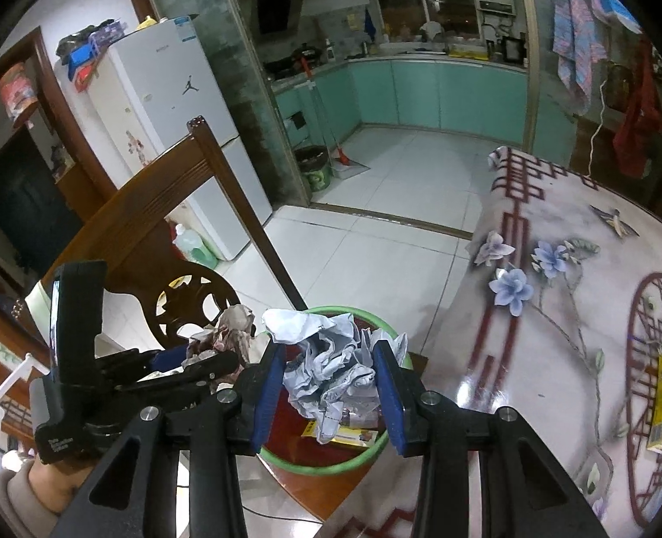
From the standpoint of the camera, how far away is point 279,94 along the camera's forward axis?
146.2 centimetres

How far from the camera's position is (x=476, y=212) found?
1357mm

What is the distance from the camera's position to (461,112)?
1857 millimetres

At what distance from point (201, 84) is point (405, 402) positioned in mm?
1498

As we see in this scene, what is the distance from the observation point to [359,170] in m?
1.87

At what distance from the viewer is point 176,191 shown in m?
0.34

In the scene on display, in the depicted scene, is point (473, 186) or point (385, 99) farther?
point (385, 99)

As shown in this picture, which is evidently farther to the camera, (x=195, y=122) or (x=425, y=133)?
(x=425, y=133)

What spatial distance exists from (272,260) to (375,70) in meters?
2.35

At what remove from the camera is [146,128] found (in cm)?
86.5

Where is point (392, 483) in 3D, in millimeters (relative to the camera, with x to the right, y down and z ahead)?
(54, 182, 168)

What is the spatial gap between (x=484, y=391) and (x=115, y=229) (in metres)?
0.48

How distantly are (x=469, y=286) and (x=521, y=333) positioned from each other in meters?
0.09

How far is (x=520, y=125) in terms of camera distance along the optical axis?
1.60 m

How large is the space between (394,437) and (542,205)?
0.45 meters

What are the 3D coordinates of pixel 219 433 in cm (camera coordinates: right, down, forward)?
(-3.0, 4.4, 5.7)

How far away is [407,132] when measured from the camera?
7.239 feet

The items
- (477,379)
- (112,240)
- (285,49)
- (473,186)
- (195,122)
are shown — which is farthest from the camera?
(285,49)

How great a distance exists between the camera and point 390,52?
1972mm

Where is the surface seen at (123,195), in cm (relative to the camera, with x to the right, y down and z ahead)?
(-28.7, -10.5, 27.7)

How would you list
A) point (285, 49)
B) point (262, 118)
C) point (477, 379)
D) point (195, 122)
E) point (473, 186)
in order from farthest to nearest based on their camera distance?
point (285, 49), point (473, 186), point (262, 118), point (195, 122), point (477, 379)

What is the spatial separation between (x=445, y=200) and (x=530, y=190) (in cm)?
121.2

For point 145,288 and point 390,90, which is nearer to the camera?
point 145,288
